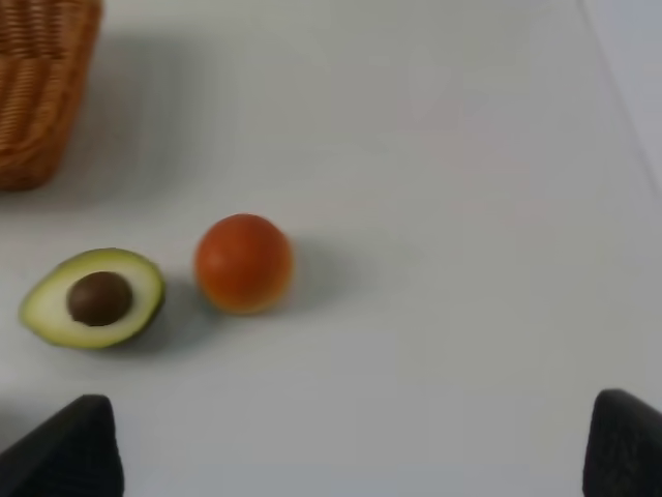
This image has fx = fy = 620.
the spot at pixel [579, 222] camera range = 18.5 in
line length the halved avocado at [93, 298] to the orange-red round fruit at [243, 263] = 3.6 in
the spot at pixel [445, 133] → the spot at pixel [313, 144] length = 4.3 in
3D dist the spot at pixel [235, 217] to the spot at pixel [381, 341] = 5.0 in
the halved avocado at [93, 298] z distance from camera = 15.0 in
3D distance between the spot at pixel [453, 54] and the spot at pixel [148, 174] = 11.4 in
the orange-red round fruit at [243, 263] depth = 15.3 in
the spot at pixel [235, 217] or the spot at pixel [148, 174] in front = The spot at pixel [235, 217]
